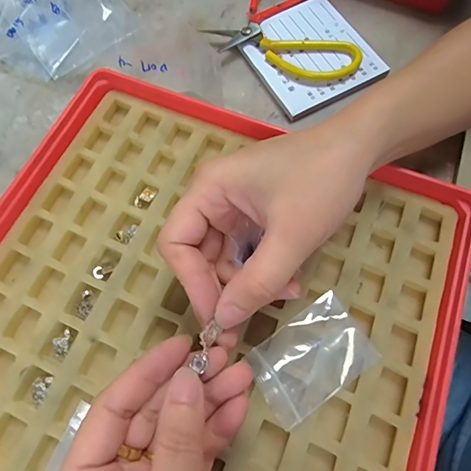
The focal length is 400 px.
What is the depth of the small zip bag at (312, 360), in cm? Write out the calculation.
Edge pixels: (262, 396), (357, 324)
True size ≈ 6.4 cm
Size in the image = √((357 − 262)² + (396 − 324)²) = 119 px
Depth = focal length × true size ÷ size in the image = 400 × 6.4 ÷ 119 = 21.5 cm
